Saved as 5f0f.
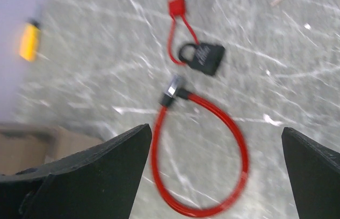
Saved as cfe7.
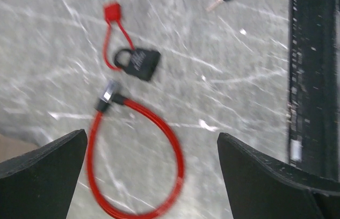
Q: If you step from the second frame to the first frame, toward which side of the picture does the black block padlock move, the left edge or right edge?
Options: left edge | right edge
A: right edge
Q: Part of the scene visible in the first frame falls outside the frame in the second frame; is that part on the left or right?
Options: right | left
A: left
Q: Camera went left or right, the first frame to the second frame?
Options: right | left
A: right
